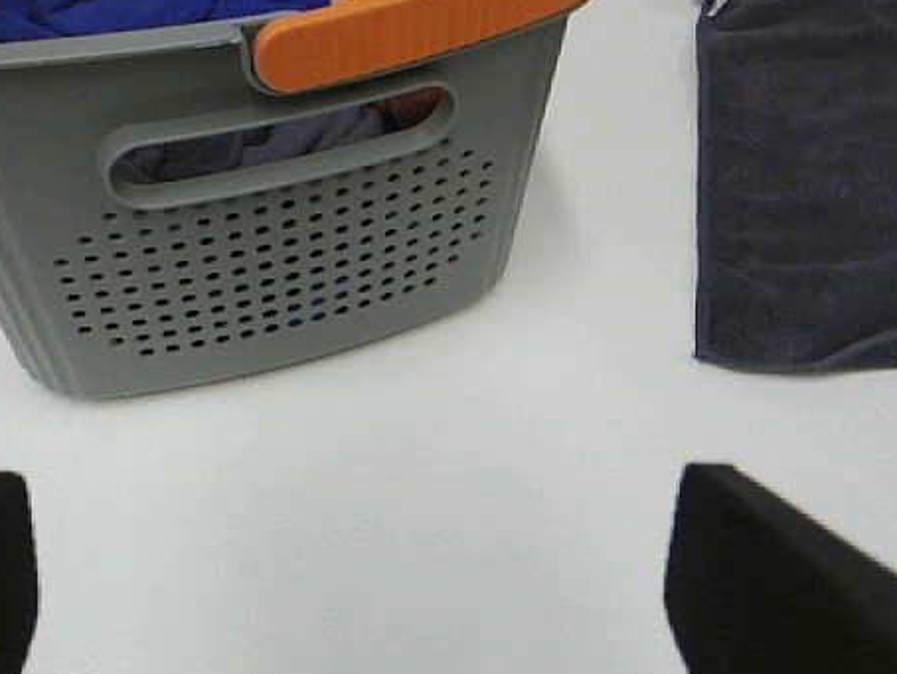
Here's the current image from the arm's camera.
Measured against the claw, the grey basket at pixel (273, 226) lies left.
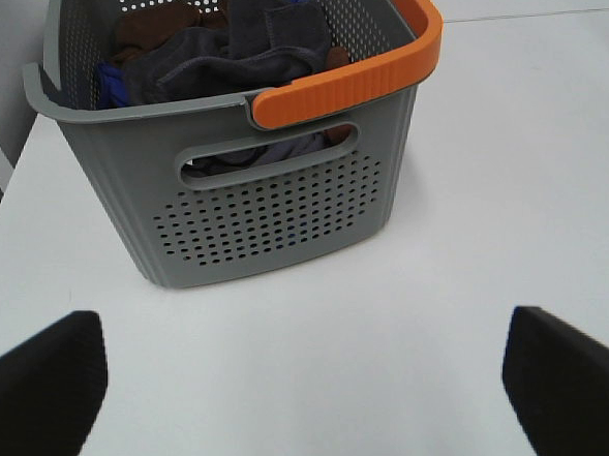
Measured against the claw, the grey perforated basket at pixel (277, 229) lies left.
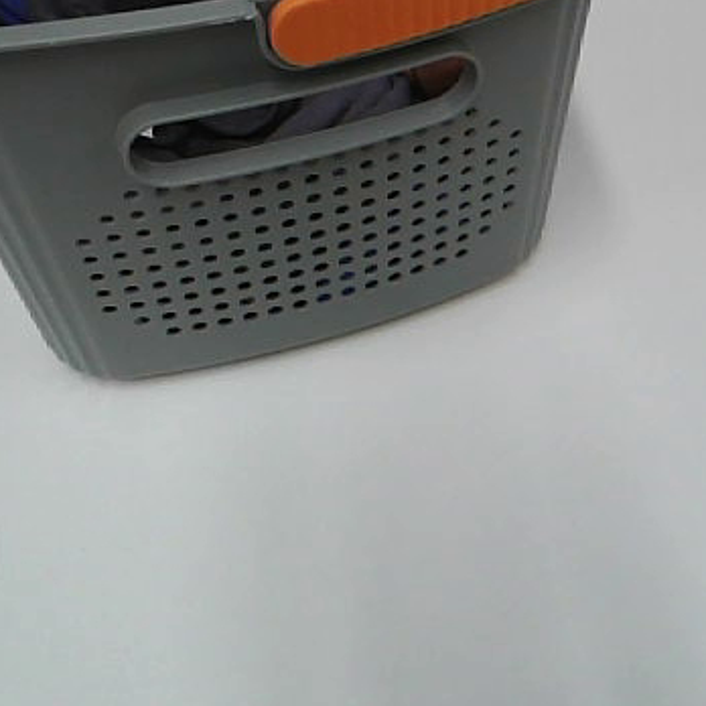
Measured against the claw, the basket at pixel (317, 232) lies left.
